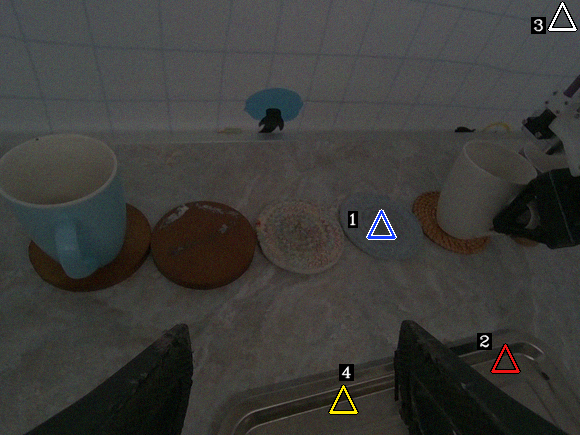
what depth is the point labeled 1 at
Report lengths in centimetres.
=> 45 centimeters
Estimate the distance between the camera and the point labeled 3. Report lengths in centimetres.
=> 55 centimeters
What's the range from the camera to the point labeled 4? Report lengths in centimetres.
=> 31 centimeters
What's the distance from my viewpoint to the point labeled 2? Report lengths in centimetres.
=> 36 centimeters
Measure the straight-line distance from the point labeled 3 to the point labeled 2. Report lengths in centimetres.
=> 54 centimeters
